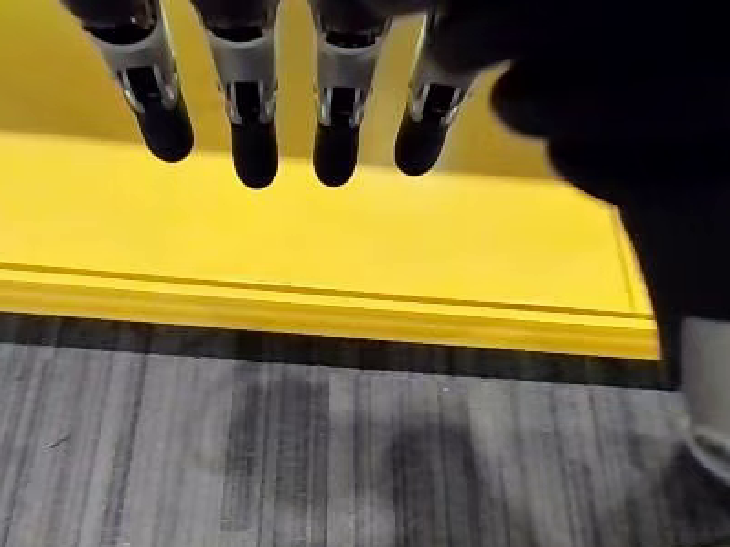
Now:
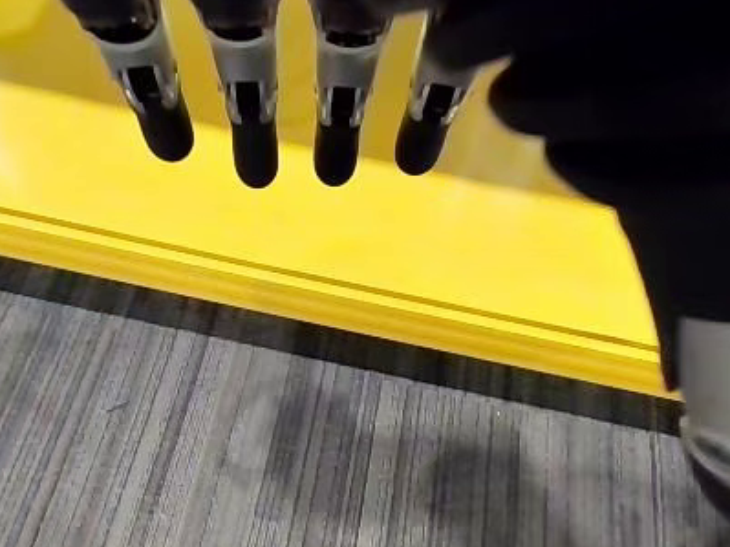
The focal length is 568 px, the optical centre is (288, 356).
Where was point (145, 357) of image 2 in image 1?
[83, 385]
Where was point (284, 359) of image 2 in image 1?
[228, 367]
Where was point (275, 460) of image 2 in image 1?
[234, 469]
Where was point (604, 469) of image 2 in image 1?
[550, 427]
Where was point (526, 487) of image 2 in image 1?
[480, 457]
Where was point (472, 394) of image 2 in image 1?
[418, 374]
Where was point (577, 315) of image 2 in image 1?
[505, 289]
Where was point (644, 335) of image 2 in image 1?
[570, 300]
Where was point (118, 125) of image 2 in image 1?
[15, 149]
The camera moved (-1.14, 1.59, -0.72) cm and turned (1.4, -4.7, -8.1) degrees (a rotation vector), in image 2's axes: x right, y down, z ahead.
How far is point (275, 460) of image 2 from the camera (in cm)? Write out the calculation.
In image 1: (234, 469)
Lens distortion: small
With the camera's turn undone = (234, 469) rotated by (-1.4, 4.7, 8.1) degrees = (264, 477)
Parallax in y = 477 − 460 = 17 px
Pixels from centre = 477 − 356 = 121 px
Depth = (focal length × move down − pixels from centre × move ahead) / parallax = (568 × 1.59 − 121 × (-0.72)) / 17 = (903.12 − (-87.12)) / 17 = 990.24 / 17 = 58.2 cm
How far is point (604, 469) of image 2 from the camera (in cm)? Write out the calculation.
In image 1: (550, 427)
Lens distortion: small
With the camera's turn undone = (550, 427) rotated by (-1.4, 4.7, 8.1) degrees = (596, 486)
Parallax in y = 486 − 469 = 17 px
Pixels from centre = 486 − 356 = 130 px
Depth = (focal length × move down − pixels from centre × move ahead) / parallax = (568 × 1.59 − 130 × (-0.72)) / 17 = (903.12 − (-93.6)) / 17 = 996.72 / 17 = 58.6 cm
